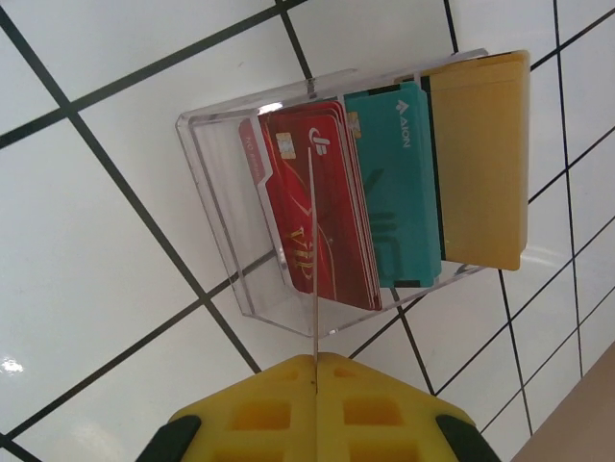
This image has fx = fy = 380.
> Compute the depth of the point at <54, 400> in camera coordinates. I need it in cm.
Approximately 16.5 cm.
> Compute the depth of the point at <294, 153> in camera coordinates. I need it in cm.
Approximately 14.8 cm.
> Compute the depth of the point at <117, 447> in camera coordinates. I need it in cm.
Approximately 18.5 cm.
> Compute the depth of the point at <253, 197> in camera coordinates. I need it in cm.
Approximately 18.2 cm.
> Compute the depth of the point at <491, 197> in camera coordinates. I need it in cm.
Approximately 16.8 cm.
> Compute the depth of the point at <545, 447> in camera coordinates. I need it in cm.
Approximately 44.6 cm.
